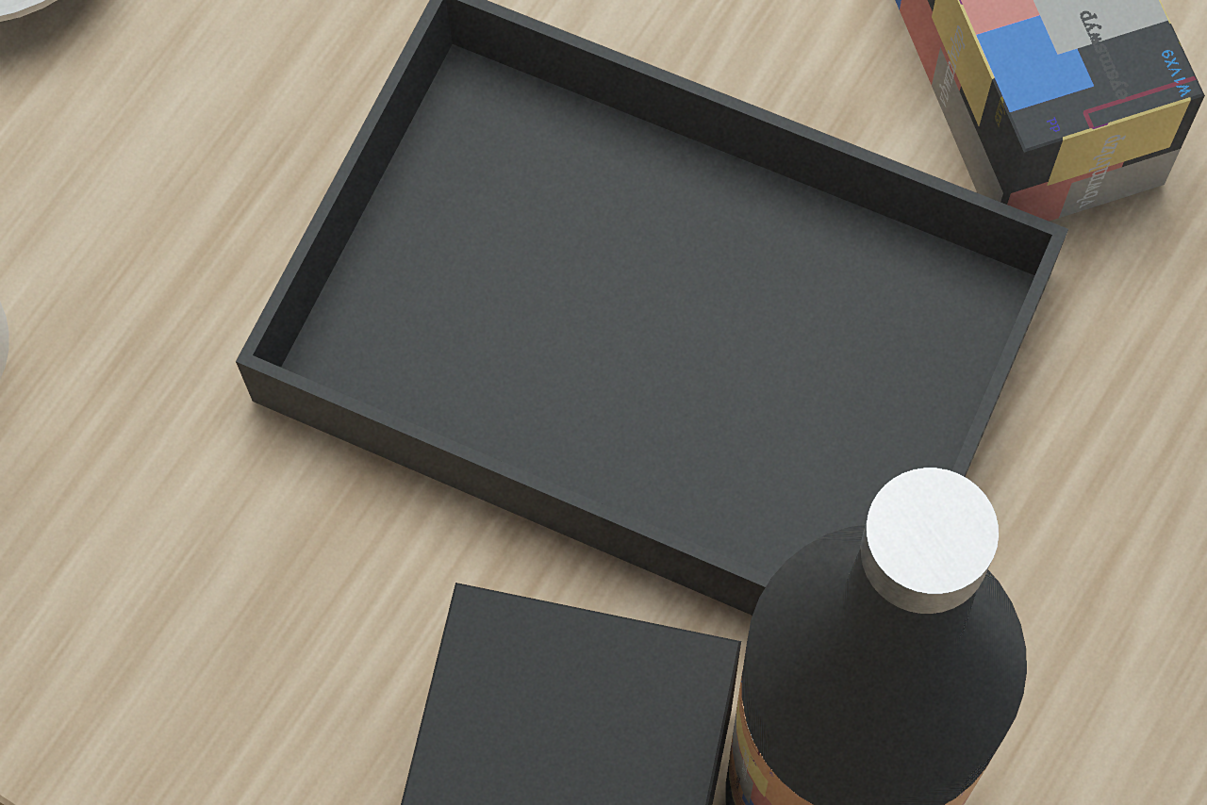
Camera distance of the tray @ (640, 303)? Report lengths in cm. 91.1 centimeters
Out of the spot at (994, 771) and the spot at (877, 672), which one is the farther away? the spot at (994, 771)
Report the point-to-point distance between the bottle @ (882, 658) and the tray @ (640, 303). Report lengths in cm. 31.3 centimeters
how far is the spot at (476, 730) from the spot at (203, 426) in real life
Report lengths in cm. 19.6 centimeters
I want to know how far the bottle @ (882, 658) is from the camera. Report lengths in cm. 62.0 centimeters
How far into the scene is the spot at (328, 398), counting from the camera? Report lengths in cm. 86.0 centimeters
